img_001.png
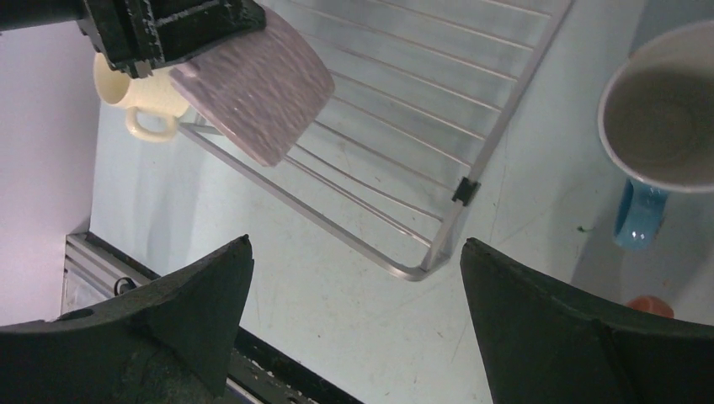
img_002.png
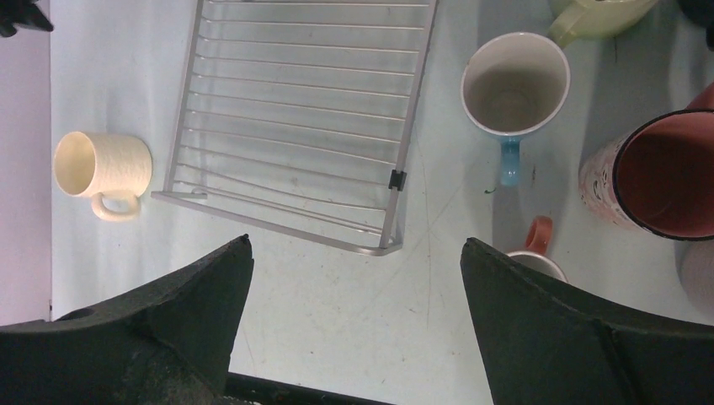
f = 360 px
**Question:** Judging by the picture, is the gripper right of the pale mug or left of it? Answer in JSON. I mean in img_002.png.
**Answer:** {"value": "left"}

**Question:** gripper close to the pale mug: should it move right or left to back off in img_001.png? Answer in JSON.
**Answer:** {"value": "right"}

